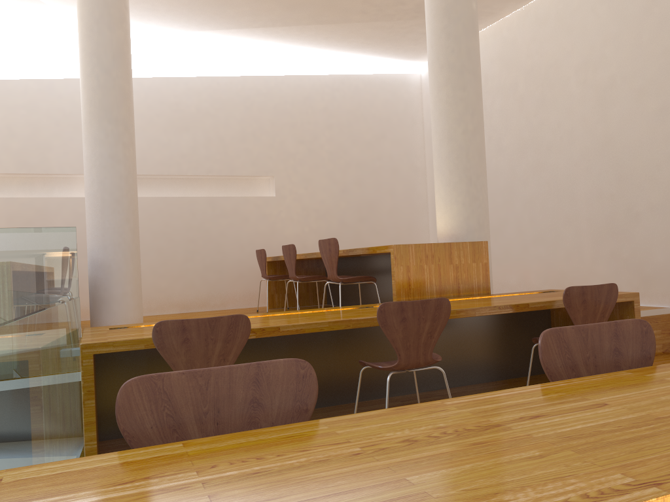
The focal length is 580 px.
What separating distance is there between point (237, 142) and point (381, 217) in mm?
2167

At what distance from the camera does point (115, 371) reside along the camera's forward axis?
10.2 ft

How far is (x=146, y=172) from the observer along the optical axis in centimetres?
677

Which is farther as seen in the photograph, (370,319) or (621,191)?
(621,191)

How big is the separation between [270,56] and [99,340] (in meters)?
5.84

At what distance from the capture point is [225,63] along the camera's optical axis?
7.29 meters

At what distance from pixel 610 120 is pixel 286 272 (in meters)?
3.74

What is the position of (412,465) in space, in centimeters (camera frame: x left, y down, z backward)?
(-11, 29, -80)

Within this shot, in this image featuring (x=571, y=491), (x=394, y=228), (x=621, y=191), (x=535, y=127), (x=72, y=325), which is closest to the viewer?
(x=571, y=491)

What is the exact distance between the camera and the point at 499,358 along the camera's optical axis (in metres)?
4.07

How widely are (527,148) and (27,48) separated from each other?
18.5 ft

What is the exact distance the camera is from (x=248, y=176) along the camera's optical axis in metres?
7.26

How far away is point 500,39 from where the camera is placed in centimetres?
662

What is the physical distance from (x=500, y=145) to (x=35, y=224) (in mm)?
5270

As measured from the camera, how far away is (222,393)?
1136mm

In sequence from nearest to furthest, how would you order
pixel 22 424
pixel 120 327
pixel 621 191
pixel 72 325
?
pixel 22 424 → pixel 72 325 → pixel 120 327 → pixel 621 191

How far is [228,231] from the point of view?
280 inches

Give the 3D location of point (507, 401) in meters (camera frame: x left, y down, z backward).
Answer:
(-0.33, 0.29, -1.11)

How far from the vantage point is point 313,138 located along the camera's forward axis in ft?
24.9

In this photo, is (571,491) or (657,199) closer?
(571,491)

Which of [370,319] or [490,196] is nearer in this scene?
[370,319]

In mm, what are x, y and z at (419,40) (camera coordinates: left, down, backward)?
(-1043, -2610, -7201)

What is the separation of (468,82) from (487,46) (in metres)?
2.56
